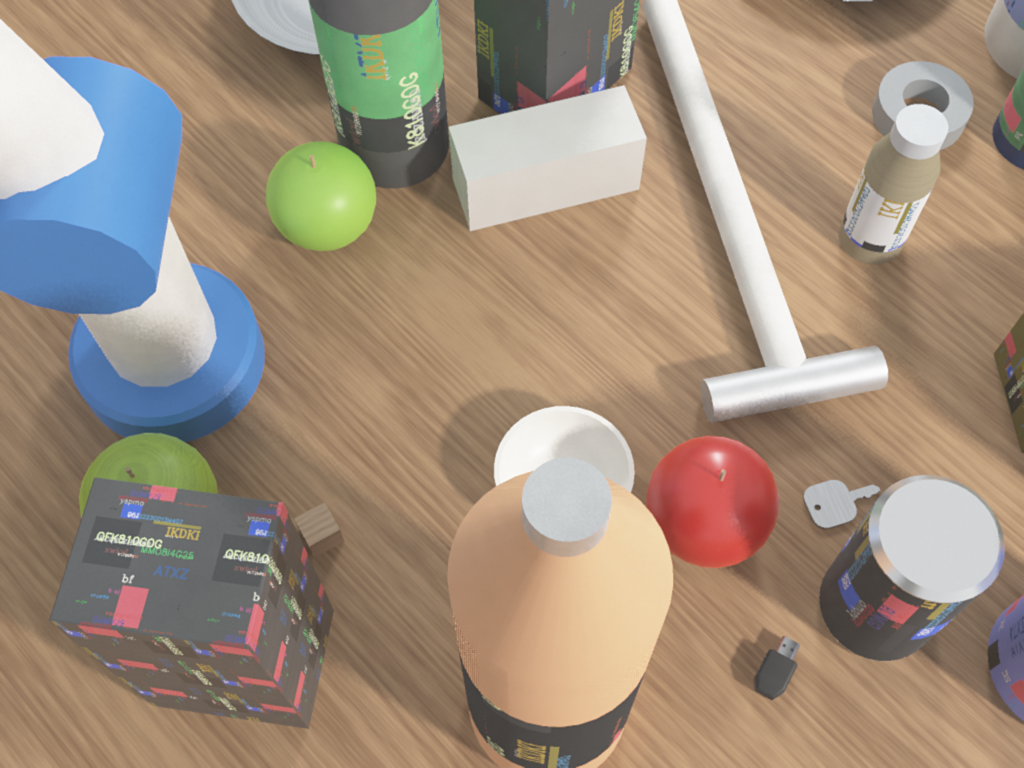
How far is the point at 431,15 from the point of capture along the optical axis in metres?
0.73

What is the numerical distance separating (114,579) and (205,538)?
0.139 feet

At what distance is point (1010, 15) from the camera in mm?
862

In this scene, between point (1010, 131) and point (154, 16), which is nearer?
point (1010, 131)

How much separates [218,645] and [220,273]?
0.31 m

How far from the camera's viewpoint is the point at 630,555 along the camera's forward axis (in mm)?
451

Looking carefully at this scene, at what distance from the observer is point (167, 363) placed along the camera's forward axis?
2.374 feet

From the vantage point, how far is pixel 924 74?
0.87m

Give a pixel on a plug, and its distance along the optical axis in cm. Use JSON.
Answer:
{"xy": [776, 669], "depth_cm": 68.8}

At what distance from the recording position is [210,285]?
2.543ft

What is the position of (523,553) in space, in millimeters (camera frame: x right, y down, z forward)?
(4, 59, 437)

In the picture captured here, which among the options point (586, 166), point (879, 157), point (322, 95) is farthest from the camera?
point (322, 95)

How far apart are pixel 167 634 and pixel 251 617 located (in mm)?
36

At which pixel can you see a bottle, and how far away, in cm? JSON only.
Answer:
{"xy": [556, 613], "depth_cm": 44.4}

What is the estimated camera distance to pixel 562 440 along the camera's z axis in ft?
2.48

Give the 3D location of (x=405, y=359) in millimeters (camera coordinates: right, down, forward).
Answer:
(-68, -16, 791)

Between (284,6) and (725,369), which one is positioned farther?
(284,6)

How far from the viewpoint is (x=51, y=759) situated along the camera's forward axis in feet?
2.24

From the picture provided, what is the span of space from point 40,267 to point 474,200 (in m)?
0.29
